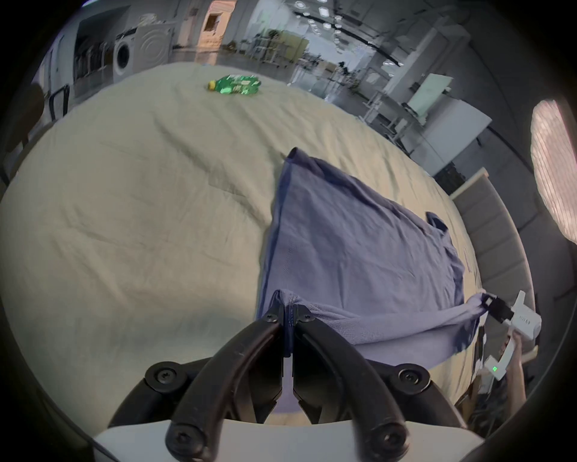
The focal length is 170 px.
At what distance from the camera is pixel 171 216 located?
152 mm

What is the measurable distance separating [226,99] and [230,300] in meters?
0.440

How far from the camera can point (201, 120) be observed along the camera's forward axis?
24.4 cm

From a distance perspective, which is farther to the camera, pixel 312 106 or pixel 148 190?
pixel 312 106

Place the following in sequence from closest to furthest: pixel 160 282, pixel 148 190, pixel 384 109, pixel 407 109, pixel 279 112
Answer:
pixel 160 282 < pixel 148 190 < pixel 279 112 < pixel 407 109 < pixel 384 109

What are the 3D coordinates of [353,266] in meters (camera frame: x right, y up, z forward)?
(0.082, -0.044, 0.204)

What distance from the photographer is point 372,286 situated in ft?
0.671

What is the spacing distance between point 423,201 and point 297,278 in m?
0.575

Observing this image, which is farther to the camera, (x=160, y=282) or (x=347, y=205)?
(x=347, y=205)

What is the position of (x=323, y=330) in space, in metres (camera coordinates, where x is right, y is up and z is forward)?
(0.017, -0.048, 0.074)

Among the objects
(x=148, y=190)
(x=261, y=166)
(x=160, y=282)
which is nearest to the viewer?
(x=160, y=282)

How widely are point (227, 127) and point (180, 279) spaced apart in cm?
26.0

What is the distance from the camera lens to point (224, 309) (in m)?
0.133

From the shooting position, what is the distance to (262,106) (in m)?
0.352

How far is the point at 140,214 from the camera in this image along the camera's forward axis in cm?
13.8

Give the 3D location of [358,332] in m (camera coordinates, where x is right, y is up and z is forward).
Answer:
(0.074, -0.107, 0.152)

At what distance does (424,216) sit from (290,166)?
1.466 ft

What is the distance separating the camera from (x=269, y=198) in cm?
20.9

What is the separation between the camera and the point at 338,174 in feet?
0.881

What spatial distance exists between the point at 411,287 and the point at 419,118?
3904 mm

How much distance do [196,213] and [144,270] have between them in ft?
0.263

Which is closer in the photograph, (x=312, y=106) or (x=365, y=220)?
(x=365, y=220)

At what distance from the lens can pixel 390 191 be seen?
14.61 inches
